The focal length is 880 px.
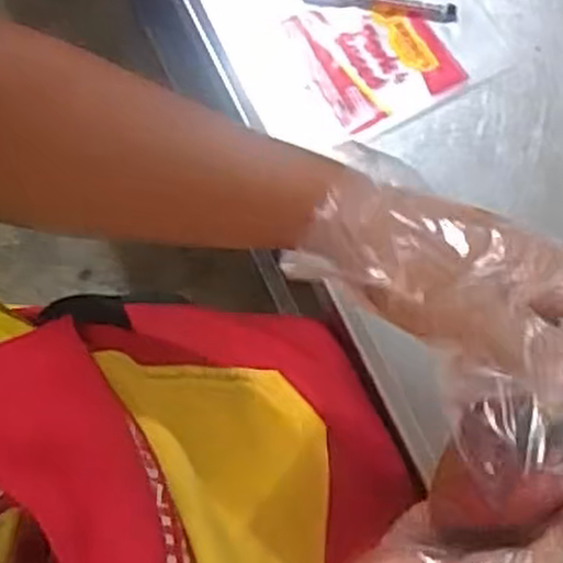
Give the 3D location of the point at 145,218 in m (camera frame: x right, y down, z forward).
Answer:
(-0.072, -0.033, 0.465)

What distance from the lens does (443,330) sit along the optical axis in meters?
0.437

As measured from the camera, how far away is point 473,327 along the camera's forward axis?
430 mm

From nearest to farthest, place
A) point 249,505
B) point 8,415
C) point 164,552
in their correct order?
1. point 8,415
2. point 164,552
3. point 249,505

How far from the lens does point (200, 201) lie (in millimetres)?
456

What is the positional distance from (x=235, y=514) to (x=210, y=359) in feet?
0.359

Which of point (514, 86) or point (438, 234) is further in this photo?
point (514, 86)

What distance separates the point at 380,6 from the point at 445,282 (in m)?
0.397

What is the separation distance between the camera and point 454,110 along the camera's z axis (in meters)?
0.718

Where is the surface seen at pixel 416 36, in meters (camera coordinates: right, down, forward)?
(0.115, -0.208, 0.741)

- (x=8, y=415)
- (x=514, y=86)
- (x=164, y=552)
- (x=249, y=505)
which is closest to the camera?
(x=8, y=415)

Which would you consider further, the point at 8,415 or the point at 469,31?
the point at 469,31

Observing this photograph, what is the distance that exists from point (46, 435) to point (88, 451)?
0.022 meters

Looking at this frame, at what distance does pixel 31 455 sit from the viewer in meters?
0.378

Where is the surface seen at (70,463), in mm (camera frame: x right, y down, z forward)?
(-93, 80, 392)

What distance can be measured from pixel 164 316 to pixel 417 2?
1.146 ft

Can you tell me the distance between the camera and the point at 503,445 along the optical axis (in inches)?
17.91

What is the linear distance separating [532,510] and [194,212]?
23.9 cm

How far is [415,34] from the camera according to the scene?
741mm

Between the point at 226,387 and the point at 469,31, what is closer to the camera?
the point at 226,387

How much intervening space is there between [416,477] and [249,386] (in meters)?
0.144

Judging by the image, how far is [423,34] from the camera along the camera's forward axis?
0.742m

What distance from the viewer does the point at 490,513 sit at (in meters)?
0.477
